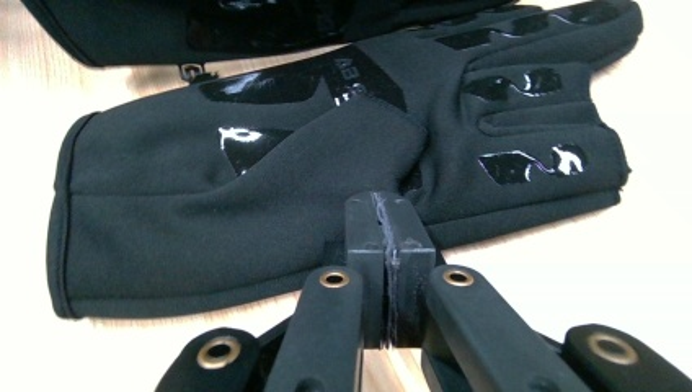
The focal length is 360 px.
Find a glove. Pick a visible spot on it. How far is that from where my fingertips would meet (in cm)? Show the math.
Where the fingertips would meet: at (373, 223), depth ≈ 11.2 cm
Glove: at (212, 173), depth ≈ 13.5 cm
Ahead = object depth − fingertip depth = 13.5 − 11.2 = 2.3 cm
Right of the fingertips ≈ -5.9 cm
Down from the fingertips ≈ -1.7 cm
Distance = √(ahead² + right² + down²) = √(2.3² + (-5.9)² + (-1.7)²) = 6.6 cm
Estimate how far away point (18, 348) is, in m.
0.122
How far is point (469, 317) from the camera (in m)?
0.060
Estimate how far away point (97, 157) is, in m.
0.133
